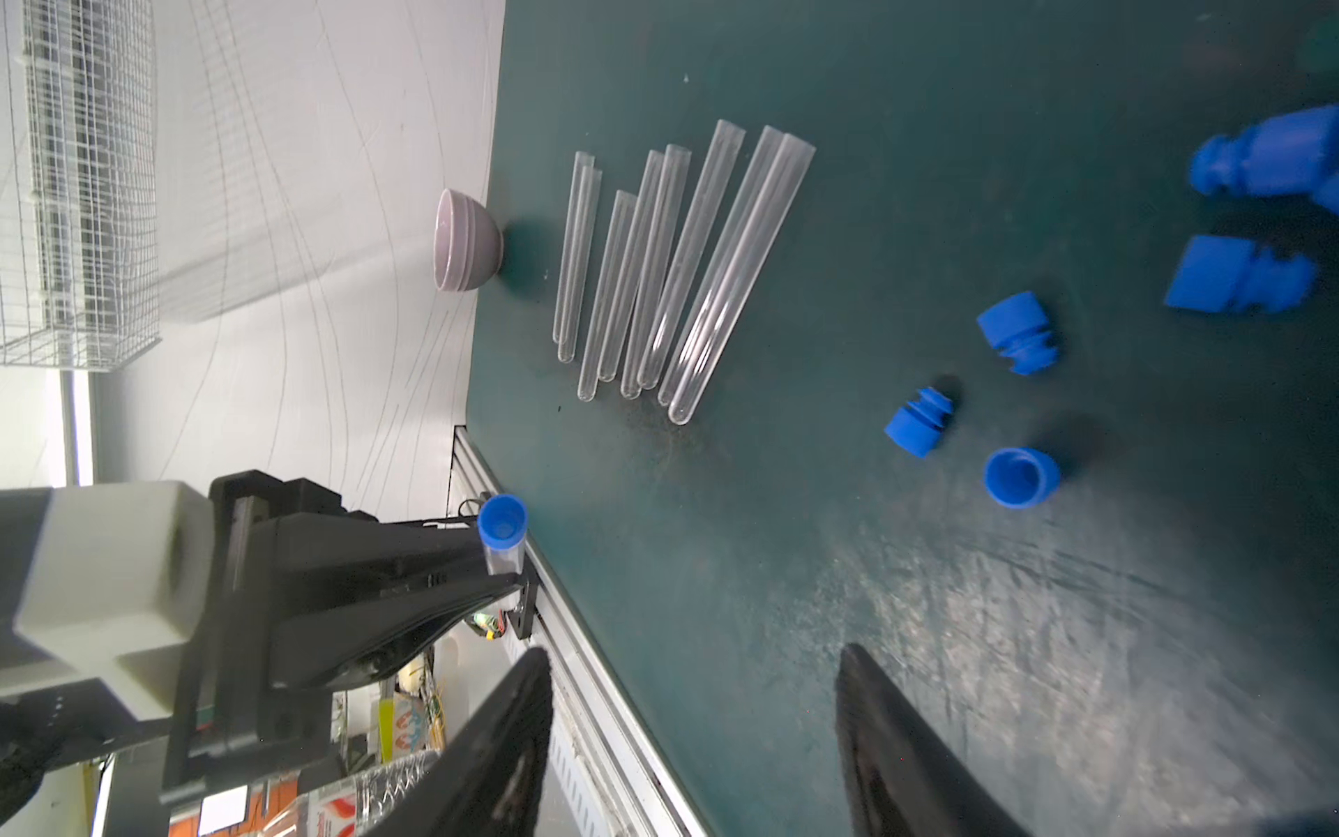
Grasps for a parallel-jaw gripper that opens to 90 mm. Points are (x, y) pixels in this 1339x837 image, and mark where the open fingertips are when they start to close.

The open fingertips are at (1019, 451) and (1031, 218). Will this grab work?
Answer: No

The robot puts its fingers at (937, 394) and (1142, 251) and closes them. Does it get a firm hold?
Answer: No

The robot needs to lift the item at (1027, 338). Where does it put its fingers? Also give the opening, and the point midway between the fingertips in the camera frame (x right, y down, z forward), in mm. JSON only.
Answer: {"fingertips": [[969, 370], [1096, 296]], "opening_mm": 37, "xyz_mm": [107, -21, 147]}

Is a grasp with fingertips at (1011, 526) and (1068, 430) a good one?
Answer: Yes

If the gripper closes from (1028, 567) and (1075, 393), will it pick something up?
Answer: Yes

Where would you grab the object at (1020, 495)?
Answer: [[1015, 410], [1047, 545]]

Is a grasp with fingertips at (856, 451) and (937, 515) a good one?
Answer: No

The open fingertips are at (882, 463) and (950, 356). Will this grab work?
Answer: Yes

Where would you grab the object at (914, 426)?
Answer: [[903, 472], [945, 363]]

